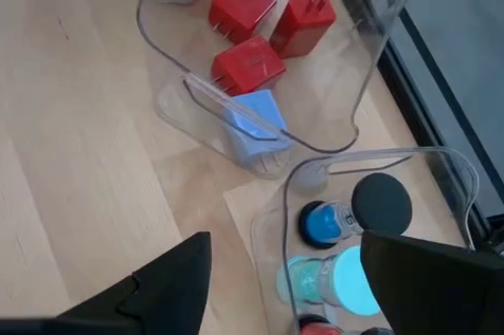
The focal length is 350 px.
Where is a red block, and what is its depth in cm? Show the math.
Pixel: (249, 68)
Opposite edges: (217, 84), (277, 54)
Size in pixels = √((277 - 217)² + (84 - 54)²) = 67 px
Physical size ≈ 6.4 cm
Distance = focal length × physical size / size in pixels = 350 × 6.4 / 67 = 33.4 cm
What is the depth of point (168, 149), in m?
0.307
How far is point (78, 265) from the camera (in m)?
0.261
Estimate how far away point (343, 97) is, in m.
0.384
